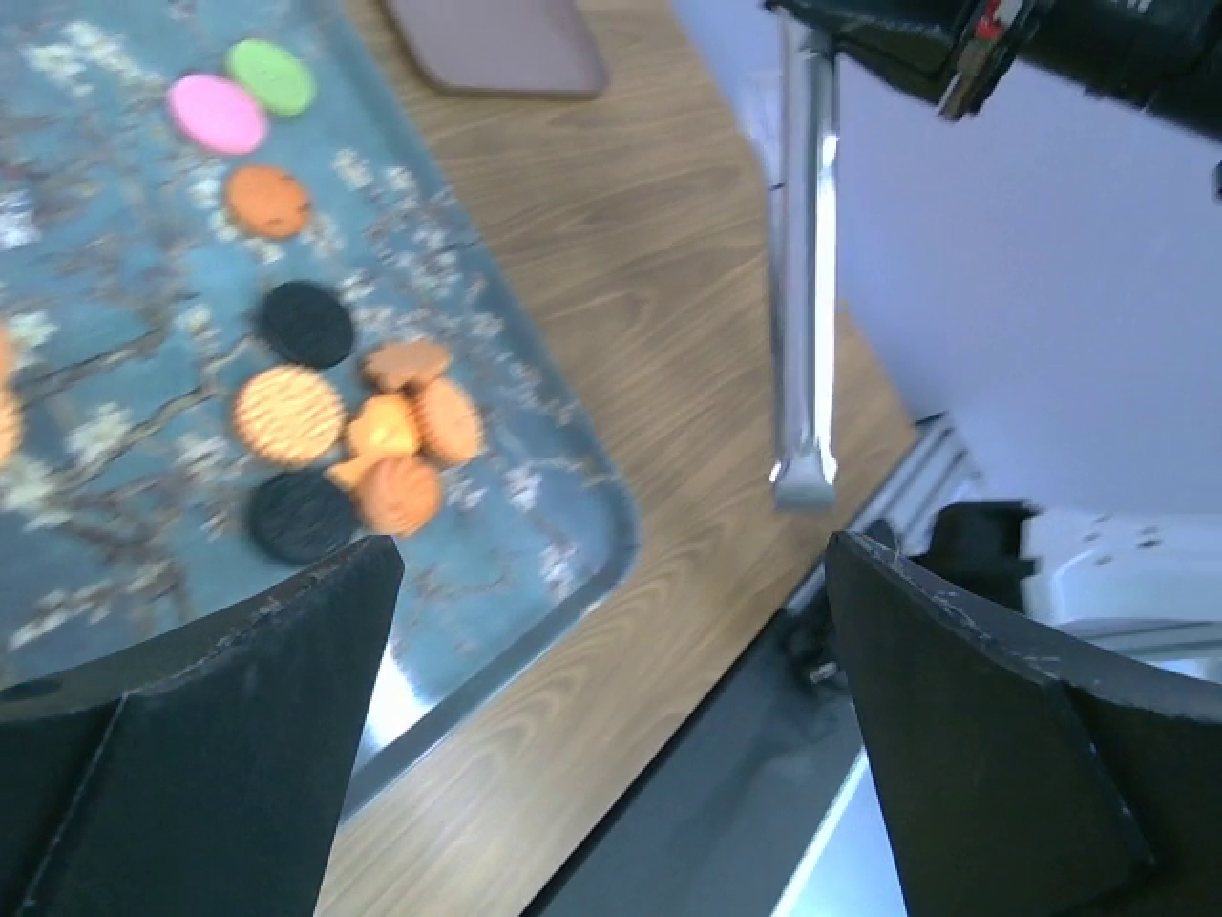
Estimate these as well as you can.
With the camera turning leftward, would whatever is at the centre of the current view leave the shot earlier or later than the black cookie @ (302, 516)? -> Earlier
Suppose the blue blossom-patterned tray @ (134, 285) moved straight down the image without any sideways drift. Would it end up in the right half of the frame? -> No
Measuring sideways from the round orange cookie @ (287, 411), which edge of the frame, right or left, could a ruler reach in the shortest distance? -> Left
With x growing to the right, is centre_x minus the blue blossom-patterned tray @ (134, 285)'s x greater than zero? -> Yes
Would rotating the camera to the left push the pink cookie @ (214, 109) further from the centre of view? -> No
